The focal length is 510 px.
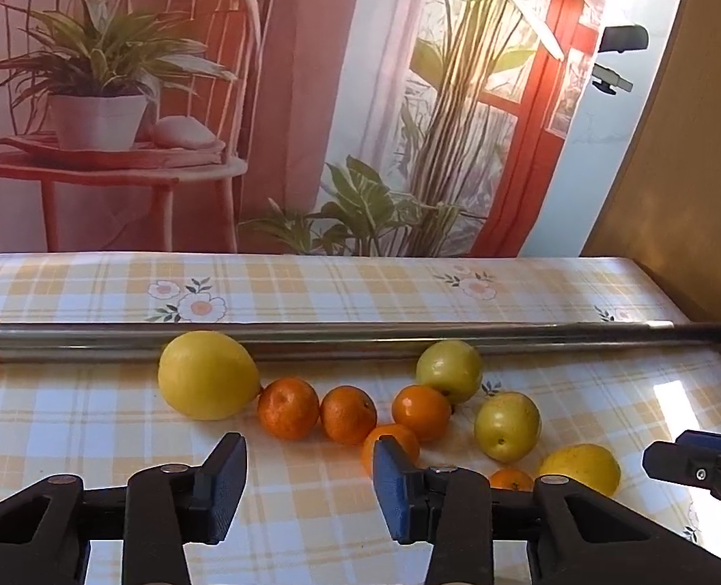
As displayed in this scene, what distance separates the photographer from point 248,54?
1.997 feet

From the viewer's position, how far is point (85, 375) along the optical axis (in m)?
0.308

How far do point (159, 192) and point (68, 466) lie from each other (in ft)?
1.709

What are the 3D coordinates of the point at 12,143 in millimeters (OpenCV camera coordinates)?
(-486, -224, 584)

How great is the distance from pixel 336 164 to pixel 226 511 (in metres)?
0.684

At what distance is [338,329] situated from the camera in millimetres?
365

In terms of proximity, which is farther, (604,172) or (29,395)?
(604,172)

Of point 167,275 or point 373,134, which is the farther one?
point 373,134

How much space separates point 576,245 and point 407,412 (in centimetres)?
70.4

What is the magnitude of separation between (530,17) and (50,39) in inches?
25.83

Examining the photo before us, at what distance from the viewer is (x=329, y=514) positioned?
0.902 ft

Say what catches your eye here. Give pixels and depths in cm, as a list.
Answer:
- telescopic metal pole [317, 336]: 35.8 cm
- printed backdrop [180, 69]: 59.5 cm

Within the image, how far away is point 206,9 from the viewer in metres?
0.554

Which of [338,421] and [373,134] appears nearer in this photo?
[338,421]

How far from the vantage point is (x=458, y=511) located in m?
0.085

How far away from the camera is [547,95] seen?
0.721m

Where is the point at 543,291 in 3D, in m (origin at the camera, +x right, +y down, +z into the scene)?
(0.199, -0.003, 0.532)

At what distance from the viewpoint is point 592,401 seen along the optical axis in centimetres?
40.5
